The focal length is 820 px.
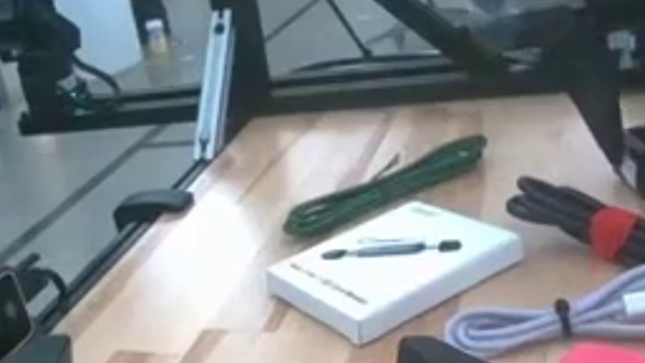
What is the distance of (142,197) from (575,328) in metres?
0.354

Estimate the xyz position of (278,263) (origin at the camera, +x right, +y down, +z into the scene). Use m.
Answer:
(-0.027, 0.048, 0.486)

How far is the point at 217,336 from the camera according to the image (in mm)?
450

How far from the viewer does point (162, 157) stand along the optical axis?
0.743m

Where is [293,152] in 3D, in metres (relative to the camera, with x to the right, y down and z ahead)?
(-0.027, -0.024, 0.711)

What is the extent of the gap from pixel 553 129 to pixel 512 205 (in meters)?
0.186

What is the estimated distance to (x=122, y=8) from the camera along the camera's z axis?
3336 millimetres

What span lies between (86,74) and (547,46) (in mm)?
522

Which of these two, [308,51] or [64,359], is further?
[308,51]

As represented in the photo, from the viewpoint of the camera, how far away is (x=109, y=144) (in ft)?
2.858

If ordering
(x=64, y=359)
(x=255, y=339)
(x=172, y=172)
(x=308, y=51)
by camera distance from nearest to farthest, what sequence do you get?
(x=64, y=359), (x=255, y=339), (x=172, y=172), (x=308, y=51)

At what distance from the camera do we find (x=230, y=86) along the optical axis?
0.781m

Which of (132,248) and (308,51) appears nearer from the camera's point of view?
(132,248)

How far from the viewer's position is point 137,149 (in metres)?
0.798

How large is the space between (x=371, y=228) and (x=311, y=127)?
27.3cm

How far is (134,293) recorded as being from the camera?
50.7cm

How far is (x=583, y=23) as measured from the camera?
504 millimetres

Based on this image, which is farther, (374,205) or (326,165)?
(326,165)

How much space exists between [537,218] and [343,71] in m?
0.351

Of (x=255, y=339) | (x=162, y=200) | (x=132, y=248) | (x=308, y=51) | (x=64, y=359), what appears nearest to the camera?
(x=64, y=359)

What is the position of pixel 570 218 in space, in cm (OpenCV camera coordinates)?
(13.1, 2.1, 47.8)

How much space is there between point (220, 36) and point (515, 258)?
380mm

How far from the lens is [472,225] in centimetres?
49.6
